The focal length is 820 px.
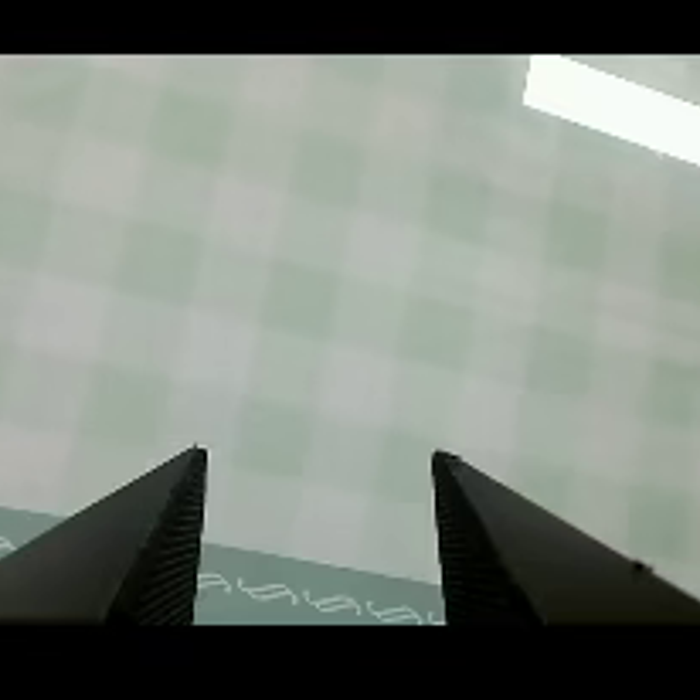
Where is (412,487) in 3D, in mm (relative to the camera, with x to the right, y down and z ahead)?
(34, 74, 438)

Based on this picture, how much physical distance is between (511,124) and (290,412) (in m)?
0.220

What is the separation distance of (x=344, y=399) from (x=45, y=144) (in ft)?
0.668

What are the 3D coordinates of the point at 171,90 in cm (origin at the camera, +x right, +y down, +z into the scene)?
(-9.6, -14.0, 43.8)

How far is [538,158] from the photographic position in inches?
19.36

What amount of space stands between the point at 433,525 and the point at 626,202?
0.233 meters

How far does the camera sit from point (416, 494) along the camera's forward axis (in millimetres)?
438

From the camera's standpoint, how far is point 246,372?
42.4 centimetres

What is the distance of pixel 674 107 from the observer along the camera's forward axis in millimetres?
525

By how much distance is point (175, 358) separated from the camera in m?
0.415

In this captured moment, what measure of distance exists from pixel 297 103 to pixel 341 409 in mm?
172

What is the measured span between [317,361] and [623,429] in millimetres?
186

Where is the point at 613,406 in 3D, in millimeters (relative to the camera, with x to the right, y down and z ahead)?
(154, 33, 480)

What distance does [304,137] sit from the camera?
1.486 ft

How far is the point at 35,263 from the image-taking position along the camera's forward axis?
1.328ft

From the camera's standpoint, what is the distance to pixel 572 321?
482mm

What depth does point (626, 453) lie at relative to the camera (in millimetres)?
477

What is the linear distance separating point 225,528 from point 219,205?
16.9 centimetres
